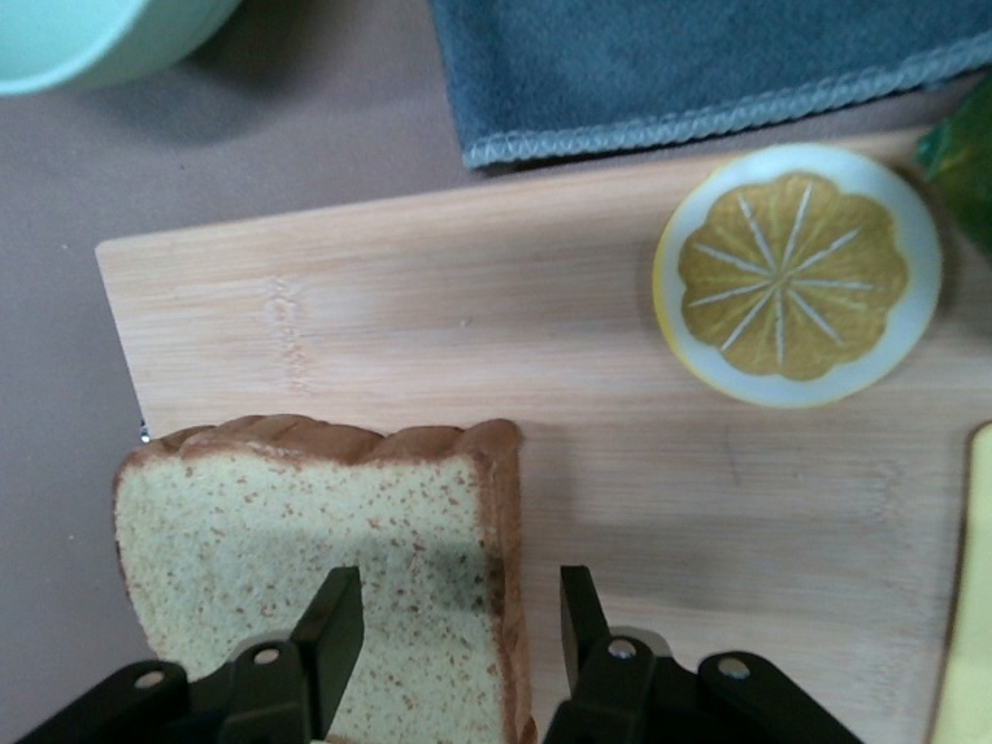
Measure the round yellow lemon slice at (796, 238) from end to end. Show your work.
True span ≈ 5.8 cm
Edges: (796, 144), (796, 405)
Span in pixels = 405 − 144 = 261 px
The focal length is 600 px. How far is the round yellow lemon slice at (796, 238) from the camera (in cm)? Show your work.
Depth = focal length × true span / span in pixels = 600 × 5.8 / 261 = 13.3 cm
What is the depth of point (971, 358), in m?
0.129
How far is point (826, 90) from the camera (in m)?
0.130
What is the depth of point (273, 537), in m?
0.183
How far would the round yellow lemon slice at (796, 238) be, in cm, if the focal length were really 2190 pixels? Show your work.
Depth = focal length × true span / span in pixels = 2190 × 5.8 / 261 = 48.7 cm
